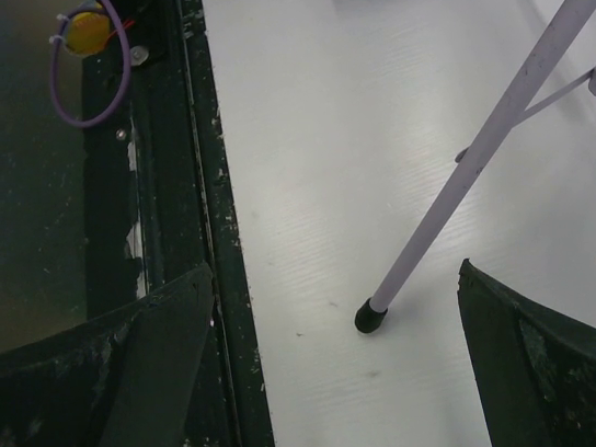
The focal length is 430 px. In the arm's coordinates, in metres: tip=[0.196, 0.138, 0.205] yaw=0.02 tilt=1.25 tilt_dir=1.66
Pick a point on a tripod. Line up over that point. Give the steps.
Tripod: at (491, 144)
Where the gripper would land: (397, 339)
Offset right in the image ≈ 0.068 m
Offset up in the image ≈ 0.083 m
Image right, in the arm's axes = (cos(yaw), sin(yaw)) = (cos(0.02), sin(0.02)) = (1.000, 0.020)
Image up, in the arm's axes = (-sin(yaw), cos(yaw)) = (-0.020, 1.000)
Move = offset right * image right + offset up * image up = 0.068 * (1.000, 0.020) + 0.083 * (-0.020, 1.000) = (0.066, 0.084) m
New position = tip + move = (0.196, 0.138) + (0.066, 0.084) = (0.262, 0.222) m
Distance to move = sqrt(0.066^2 + 0.084^2) = 0.107 m
Lined up already (within 0.02 m)? 0.107 >= 0.02, so no
